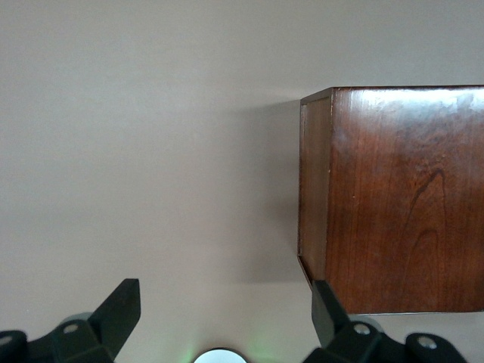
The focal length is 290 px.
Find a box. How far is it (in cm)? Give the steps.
Pixel: (400, 197)
Endpoints: (390, 87), (390, 311)
Size in the image = 311 - 87 = 224 px
Real size ≈ 33.8 cm
Depth = focal length × real size / size in the image = 290 × 33.8 / 224 = 43.8 cm
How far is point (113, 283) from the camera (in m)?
0.668
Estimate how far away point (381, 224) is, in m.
0.426
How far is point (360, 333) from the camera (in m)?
0.107
